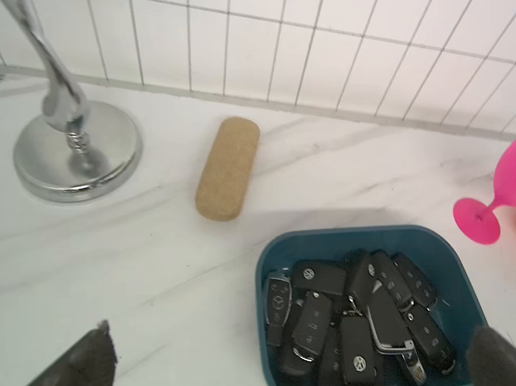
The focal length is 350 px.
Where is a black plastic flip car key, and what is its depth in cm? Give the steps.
Position in the image: (319, 277)
Edge pixels: (294, 272), (345, 282)
Size in the image = sqrt((345 - 294)^2 + (282 - 272)^2) = 52 px
Real size: about 6.0 cm
Distance from the camera = focal length * real size / size in the image = 350 * 6.0 / 52 = 40.4 cm
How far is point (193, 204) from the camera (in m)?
0.45
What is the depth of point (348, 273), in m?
0.41
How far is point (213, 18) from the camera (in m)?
0.51
